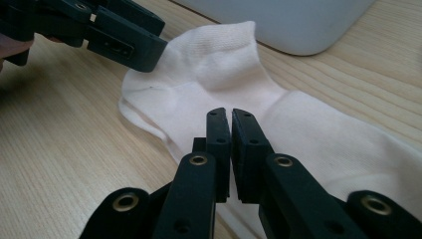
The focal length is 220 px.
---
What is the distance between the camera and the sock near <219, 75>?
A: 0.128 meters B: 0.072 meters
A: 0.128 meters
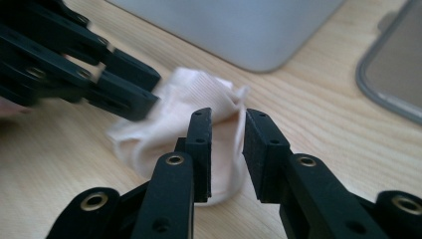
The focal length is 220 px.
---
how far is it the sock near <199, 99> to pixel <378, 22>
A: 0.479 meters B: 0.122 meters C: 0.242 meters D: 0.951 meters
C: 0.242 meters
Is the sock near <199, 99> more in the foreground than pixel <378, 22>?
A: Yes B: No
A: Yes
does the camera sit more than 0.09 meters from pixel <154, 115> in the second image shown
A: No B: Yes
B: Yes
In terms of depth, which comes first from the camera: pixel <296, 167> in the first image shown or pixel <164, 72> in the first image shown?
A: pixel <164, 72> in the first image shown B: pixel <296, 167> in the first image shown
B: pixel <296, 167> in the first image shown
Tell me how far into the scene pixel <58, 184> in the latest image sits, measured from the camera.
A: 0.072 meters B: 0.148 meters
B: 0.148 meters
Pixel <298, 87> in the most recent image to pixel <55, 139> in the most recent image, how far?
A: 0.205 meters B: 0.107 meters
A: 0.205 meters
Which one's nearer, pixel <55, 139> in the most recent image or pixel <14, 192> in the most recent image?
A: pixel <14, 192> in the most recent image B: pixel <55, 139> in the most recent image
A: pixel <14, 192> in the most recent image
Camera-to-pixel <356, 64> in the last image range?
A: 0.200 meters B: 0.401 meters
A: 0.200 meters
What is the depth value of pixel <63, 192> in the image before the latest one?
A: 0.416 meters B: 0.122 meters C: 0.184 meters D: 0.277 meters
B: 0.122 meters
